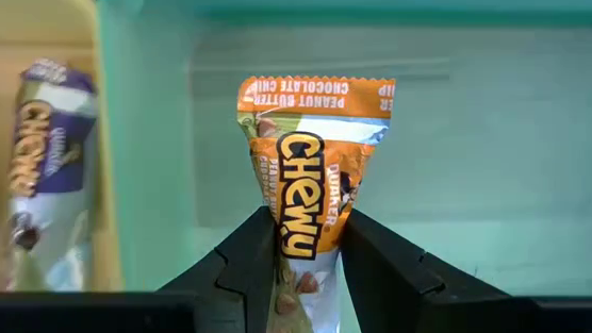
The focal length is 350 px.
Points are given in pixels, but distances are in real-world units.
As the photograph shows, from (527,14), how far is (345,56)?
9.2 cm

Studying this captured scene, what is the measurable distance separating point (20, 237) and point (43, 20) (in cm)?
9.1

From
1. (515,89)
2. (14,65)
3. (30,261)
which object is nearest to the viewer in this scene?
(30,261)

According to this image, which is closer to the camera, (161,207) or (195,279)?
(195,279)

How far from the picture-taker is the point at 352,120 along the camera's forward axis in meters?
0.08

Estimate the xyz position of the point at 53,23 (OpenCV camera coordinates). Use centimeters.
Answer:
(-10.4, -6.1, 14.2)

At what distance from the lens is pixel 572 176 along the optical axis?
18.2 centimetres

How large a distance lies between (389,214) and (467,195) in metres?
0.04

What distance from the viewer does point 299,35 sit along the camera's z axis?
6.15 inches

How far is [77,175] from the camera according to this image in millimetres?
129

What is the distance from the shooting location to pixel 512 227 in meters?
0.18

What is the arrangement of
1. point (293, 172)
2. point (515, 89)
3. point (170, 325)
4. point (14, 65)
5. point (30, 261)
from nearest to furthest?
point (170, 325)
point (293, 172)
point (30, 261)
point (14, 65)
point (515, 89)

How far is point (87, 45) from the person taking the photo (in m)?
0.15

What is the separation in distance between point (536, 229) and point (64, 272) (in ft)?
0.74

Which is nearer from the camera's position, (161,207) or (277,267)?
(277,267)

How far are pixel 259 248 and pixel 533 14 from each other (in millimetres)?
179

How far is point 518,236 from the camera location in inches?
7.19

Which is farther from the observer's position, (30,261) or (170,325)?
(30,261)

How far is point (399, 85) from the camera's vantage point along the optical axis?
0.16m

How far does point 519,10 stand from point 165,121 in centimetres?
17.2

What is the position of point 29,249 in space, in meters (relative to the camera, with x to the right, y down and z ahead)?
(-0.098, 0.030, 0.121)

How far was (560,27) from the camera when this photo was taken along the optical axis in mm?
172

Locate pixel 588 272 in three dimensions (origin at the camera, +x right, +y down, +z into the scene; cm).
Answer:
(15.7, 5.7, 19.0)
